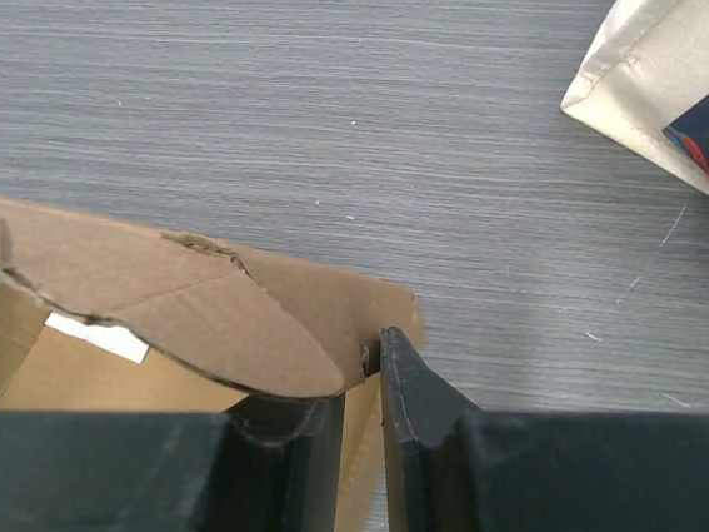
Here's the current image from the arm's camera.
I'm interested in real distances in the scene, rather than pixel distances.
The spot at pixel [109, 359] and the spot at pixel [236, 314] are 8.2 inches apart.
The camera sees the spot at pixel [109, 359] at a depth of 10.1 inches.
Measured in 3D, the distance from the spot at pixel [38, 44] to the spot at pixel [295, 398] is 14.9 inches.
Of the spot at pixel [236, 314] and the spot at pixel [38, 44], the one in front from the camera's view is the spot at pixel [236, 314].
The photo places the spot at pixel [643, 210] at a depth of 10.4 inches.
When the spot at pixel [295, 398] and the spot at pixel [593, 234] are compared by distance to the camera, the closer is the spot at pixel [295, 398].
